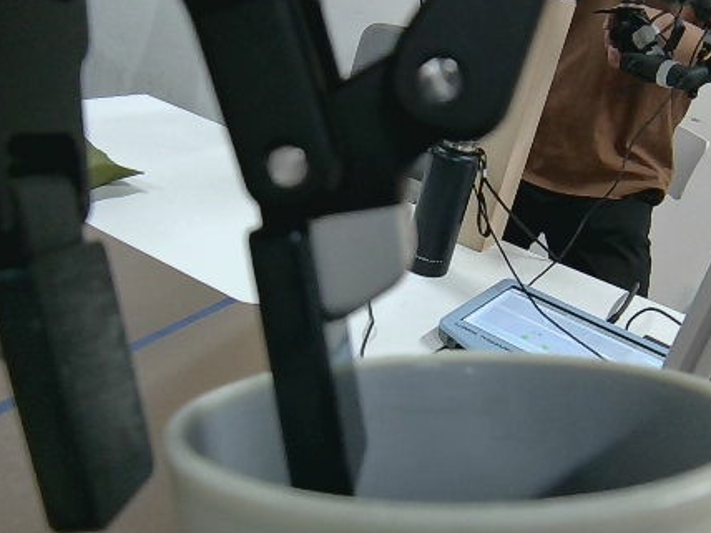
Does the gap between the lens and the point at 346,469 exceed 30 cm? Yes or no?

No.

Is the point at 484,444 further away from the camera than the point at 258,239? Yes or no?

Yes.

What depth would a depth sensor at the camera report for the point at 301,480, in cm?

13.6 cm.

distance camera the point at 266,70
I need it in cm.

10.7 cm.

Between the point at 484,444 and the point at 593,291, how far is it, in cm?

106.3 cm.

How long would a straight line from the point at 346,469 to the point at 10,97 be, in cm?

7.9 cm.

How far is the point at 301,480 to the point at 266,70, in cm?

7.1 cm.

